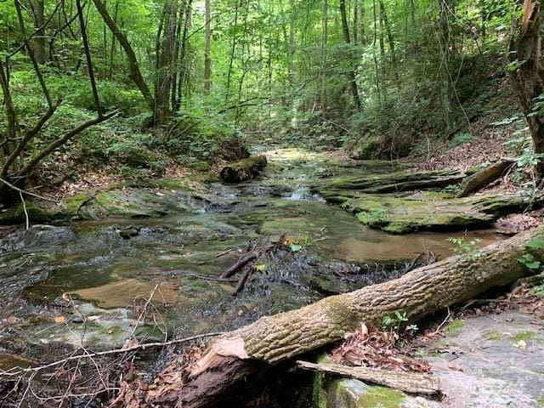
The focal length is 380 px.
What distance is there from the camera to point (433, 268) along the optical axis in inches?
155

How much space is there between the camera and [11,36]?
42.7ft

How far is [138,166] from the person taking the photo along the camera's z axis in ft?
35.9

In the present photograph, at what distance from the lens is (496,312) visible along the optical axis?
3.67m

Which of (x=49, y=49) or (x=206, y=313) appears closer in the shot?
(x=206, y=313)

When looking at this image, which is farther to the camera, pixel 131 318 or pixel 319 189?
pixel 319 189

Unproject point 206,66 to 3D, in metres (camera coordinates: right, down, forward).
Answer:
(-2.59, -5.47, 15.00)

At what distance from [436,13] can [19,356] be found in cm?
1126

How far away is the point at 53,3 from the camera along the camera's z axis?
1388 cm

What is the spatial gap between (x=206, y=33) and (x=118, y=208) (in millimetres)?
9300

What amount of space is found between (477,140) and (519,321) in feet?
30.7

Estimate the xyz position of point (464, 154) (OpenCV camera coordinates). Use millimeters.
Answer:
(5698, -1472, 11133)

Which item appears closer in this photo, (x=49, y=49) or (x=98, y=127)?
(x=98, y=127)

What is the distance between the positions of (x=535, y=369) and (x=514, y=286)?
1.71 meters

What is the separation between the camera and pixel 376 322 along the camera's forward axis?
327cm

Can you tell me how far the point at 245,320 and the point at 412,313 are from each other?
5.59 ft

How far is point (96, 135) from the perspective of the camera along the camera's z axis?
10242 millimetres

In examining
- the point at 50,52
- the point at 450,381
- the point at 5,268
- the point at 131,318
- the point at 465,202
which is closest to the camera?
the point at 450,381

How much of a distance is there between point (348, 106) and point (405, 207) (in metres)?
14.9

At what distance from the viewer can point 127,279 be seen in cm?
509

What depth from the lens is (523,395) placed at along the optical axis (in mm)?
2295

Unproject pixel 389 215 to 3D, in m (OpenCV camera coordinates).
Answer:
(2.35, 0.23, 7.52)

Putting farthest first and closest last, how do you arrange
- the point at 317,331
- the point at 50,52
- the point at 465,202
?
the point at 50,52, the point at 465,202, the point at 317,331
